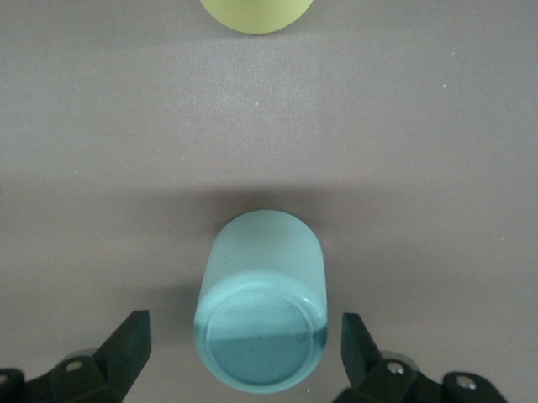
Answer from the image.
Prompt: What's the sideways correction so the jaws line up with the yellow cup near 244,16 in centimeters? Answer in a sentence.
Response: Measured sideways from the fingers, the position of the yellow cup near 244,16 is 0.4 cm to the left.

Prompt: What forward distance along the gripper's pointing direction separates the fingertips from the yellow cup near 244,16 in centimeters? Answer in a sentence.
Response: The approach-axis offset between the TCP and the yellow cup near 244,16 is 3.3 cm.

